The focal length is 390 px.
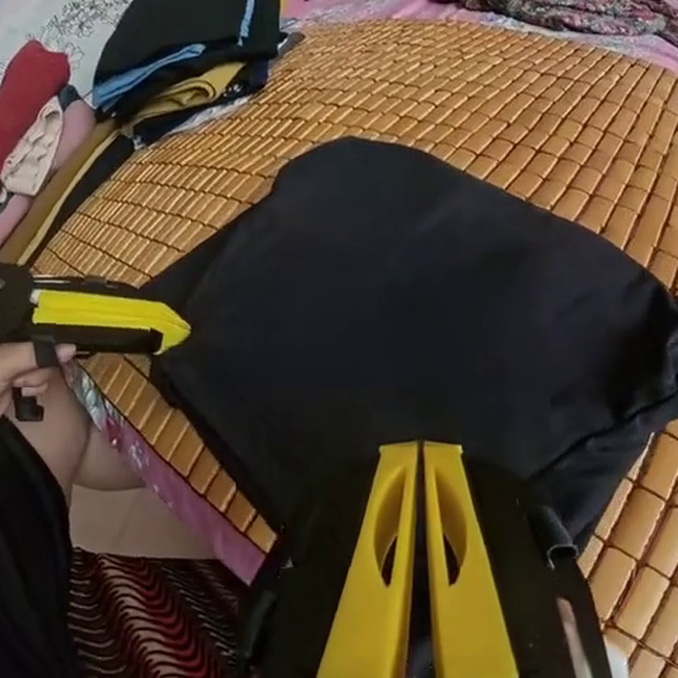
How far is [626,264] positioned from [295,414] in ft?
0.797

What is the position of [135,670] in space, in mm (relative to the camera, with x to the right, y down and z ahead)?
(-188, 255, 232)

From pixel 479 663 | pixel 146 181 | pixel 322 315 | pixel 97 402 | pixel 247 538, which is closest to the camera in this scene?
pixel 479 663

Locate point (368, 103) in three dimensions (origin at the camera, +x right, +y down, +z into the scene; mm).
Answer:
(25, -291, 454)

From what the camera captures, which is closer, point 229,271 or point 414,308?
point 414,308

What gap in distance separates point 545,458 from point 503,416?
33mm

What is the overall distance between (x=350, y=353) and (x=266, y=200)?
0.628 ft

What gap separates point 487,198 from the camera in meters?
0.288

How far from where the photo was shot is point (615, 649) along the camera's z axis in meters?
0.121

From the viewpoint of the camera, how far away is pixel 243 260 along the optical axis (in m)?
0.325

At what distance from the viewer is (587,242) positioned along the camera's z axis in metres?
0.243

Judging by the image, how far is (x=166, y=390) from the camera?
0.965 feet

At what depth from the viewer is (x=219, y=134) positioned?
0.540 metres

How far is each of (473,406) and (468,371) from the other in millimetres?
22

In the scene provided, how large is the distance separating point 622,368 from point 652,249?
0.425ft

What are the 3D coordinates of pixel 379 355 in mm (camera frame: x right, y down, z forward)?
(25, 10, 245)

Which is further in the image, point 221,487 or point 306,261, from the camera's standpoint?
point 306,261

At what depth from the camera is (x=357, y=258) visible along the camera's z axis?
293 millimetres

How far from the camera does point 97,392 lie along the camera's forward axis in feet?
1.146

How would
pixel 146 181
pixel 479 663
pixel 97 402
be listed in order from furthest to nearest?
1. pixel 146 181
2. pixel 97 402
3. pixel 479 663

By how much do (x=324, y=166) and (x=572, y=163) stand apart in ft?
0.739

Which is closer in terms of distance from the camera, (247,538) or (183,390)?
(247,538)

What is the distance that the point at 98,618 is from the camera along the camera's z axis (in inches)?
10.23
